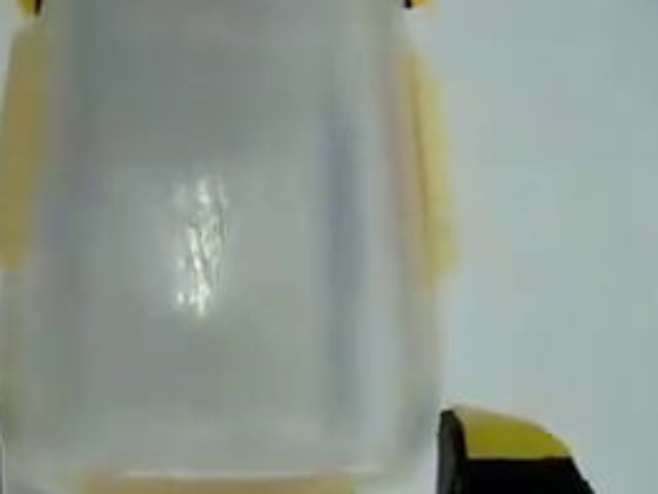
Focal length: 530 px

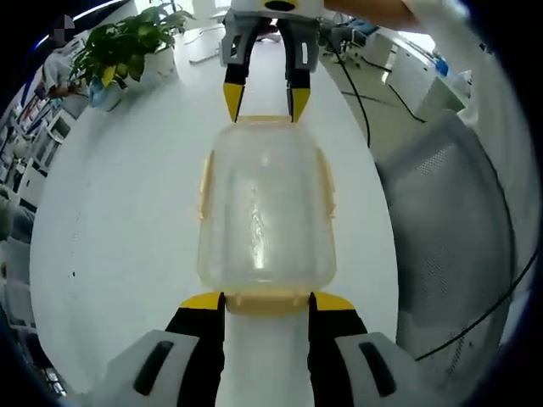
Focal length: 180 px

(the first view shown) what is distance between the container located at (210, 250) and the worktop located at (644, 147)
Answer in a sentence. Going straight from the container located at (210, 250) to the worktop located at (644, 147) covers 25.1 cm.
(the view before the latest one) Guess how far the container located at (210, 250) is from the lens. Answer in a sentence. Along the camera's viewing axis, the container located at (210, 250) is 17.7 cm out.
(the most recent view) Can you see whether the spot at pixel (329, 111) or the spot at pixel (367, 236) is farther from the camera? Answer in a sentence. Comparing the spot at pixel (367, 236) and the spot at pixel (329, 111), the more distant object is the spot at pixel (329, 111).
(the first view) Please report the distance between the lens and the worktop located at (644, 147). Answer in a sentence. The worktop located at (644, 147) sits 27.1 cm from the camera.
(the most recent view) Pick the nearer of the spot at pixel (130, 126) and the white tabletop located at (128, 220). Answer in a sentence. Between the spot at pixel (130, 126) and the white tabletop located at (128, 220), the lens is nearest to the white tabletop located at (128, 220).
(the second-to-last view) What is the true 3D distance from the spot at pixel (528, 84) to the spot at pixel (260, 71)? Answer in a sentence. As the crow flies, the spot at pixel (528, 84) to the spot at pixel (260, 71) is 14.4 cm.
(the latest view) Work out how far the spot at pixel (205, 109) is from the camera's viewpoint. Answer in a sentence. Along the camera's viewing axis, the spot at pixel (205, 109) is 31.1 cm out.
